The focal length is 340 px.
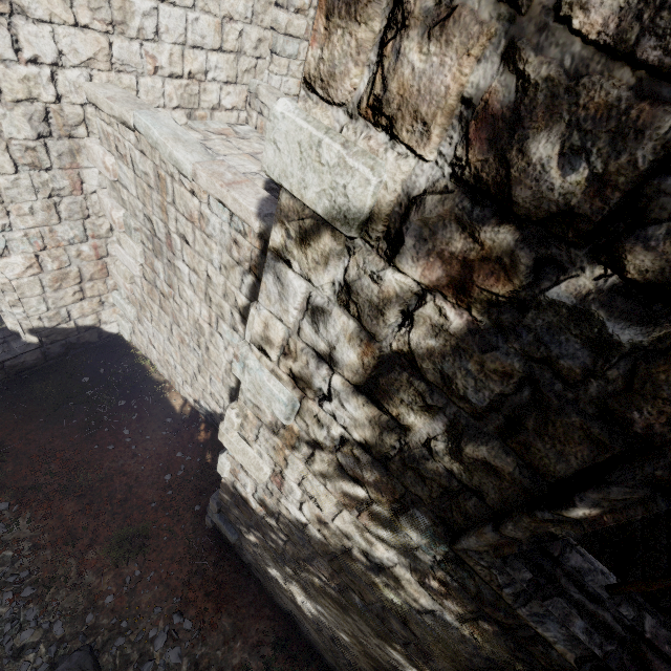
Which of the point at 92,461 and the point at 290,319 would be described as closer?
the point at 290,319

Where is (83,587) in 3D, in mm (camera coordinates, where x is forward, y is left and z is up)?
(5402, 4060, -4060)

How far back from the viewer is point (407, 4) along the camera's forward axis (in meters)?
1.06

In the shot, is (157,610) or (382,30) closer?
(382,30)

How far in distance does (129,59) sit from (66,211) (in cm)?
272

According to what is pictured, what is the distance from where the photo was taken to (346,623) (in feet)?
13.1

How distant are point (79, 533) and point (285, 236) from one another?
23.1ft

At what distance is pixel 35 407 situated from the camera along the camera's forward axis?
7020 mm

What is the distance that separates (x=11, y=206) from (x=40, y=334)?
2934mm

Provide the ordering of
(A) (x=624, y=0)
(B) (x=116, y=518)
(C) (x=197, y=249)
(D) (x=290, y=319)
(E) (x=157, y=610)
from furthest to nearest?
(B) (x=116, y=518) → (E) (x=157, y=610) → (C) (x=197, y=249) → (D) (x=290, y=319) → (A) (x=624, y=0)

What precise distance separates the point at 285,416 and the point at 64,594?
585 cm

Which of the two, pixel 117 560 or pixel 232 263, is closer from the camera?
pixel 232 263

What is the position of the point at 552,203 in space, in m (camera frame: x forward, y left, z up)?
(1.05, -0.68, 0.41)

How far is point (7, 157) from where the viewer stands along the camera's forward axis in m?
4.95

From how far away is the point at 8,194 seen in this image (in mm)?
5230

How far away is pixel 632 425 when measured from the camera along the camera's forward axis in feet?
3.89

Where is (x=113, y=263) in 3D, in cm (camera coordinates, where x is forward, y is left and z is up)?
(729, 482, 156)

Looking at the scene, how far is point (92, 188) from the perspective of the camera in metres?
6.02

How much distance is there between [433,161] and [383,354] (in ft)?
3.03

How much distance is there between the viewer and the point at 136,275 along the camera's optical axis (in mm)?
6355

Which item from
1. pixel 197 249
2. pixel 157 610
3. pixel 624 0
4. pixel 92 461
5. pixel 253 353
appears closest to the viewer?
pixel 624 0

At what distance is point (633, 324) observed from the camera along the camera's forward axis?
1.06 m

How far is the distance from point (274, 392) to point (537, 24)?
2.31 metres
